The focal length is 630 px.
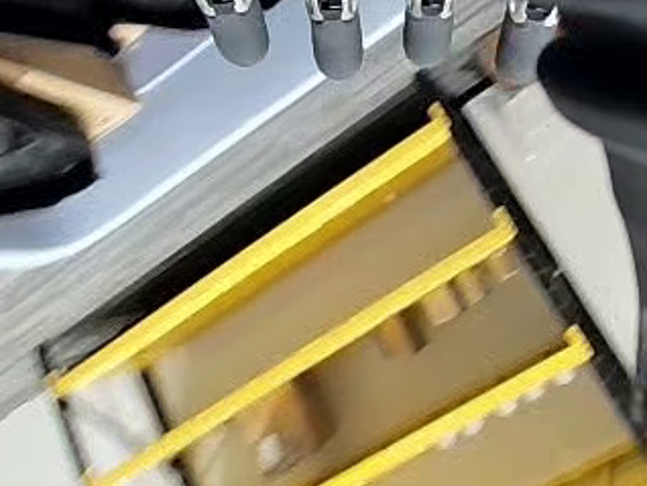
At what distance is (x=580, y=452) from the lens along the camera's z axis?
1315 millimetres

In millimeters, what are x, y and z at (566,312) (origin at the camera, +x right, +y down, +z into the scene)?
(451, 127, 1164)

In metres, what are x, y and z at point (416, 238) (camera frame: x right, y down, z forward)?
(0.225, -0.011, 1.526)

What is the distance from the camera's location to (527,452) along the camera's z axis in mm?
1364

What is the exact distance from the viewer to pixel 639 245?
9.0 cm

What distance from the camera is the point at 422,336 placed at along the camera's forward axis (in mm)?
1460

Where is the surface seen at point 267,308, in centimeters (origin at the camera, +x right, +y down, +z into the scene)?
(-14.5, 17.0, 172.1)

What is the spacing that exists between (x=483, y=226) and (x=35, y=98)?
1.190 metres

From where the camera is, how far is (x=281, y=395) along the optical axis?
5.045 ft

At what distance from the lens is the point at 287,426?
1524mm

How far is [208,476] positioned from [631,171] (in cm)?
182.2

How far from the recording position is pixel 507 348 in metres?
1.389

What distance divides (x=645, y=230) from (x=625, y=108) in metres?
0.021

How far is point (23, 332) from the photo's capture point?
70.78 inches

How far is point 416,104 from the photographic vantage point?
154.0cm
